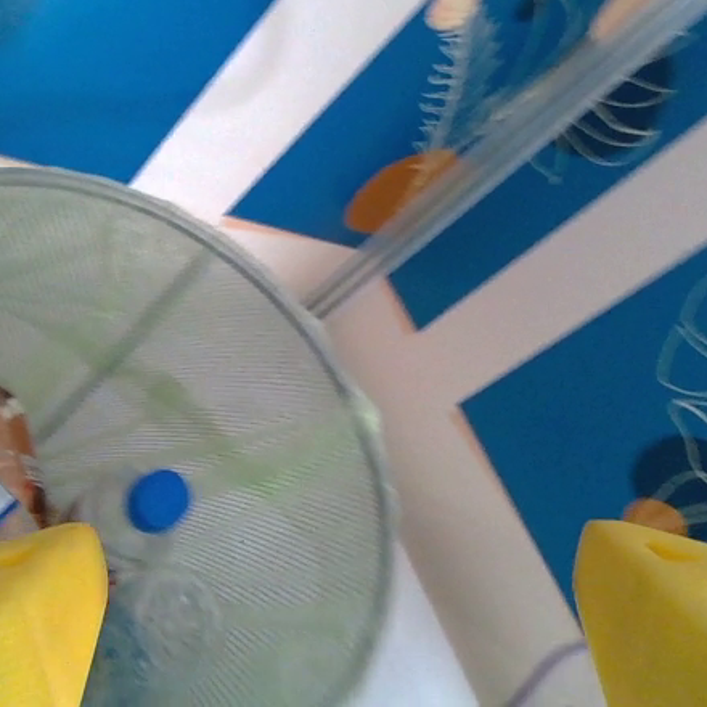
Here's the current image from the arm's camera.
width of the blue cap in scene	3.2 cm
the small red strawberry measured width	Not found
